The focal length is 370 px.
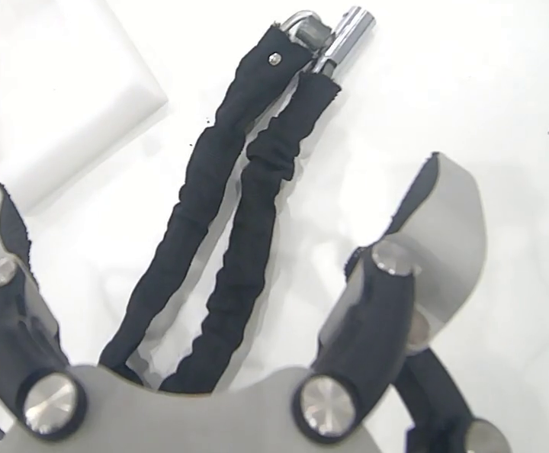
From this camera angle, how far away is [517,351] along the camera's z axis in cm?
23.8

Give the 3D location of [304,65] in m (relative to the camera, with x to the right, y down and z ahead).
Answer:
(0.020, -0.097, 0.218)

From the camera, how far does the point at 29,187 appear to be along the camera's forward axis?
22.9 centimetres

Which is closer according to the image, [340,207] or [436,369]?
[436,369]

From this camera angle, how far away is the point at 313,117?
0.720 feet

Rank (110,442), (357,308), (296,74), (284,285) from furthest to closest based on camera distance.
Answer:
(284,285), (296,74), (357,308), (110,442)

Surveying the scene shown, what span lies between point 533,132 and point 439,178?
6.45 inches

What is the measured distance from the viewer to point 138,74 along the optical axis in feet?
0.70

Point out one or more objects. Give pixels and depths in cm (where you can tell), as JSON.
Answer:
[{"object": "black fabric-sleeved chain lock", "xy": [234, 269]}, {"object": "white rectangular foam slab", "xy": [44, 63], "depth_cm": 23.8}]

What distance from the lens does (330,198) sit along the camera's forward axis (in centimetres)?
24.1

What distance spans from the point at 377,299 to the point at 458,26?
0.709ft

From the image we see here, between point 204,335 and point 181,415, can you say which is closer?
point 181,415

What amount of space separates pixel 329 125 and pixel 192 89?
9.6 cm

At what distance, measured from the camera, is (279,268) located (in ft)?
0.82

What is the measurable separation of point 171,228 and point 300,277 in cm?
8.8

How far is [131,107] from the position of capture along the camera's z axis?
0.22 m

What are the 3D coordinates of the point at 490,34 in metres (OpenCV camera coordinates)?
(0.128, -0.112, 0.223)

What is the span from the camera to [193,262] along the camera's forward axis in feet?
0.83
